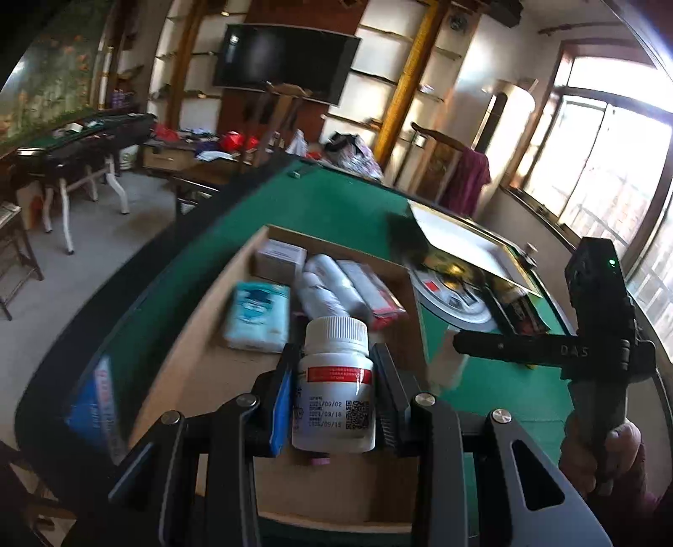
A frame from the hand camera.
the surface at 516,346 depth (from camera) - 14.8 cm.
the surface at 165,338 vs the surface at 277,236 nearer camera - The surface at 165,338.
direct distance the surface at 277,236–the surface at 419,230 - 28.9 cm.
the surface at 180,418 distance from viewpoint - 6.4 cm.
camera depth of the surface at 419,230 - 48.3 cm.
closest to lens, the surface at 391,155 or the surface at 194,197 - The surface at 194,197.
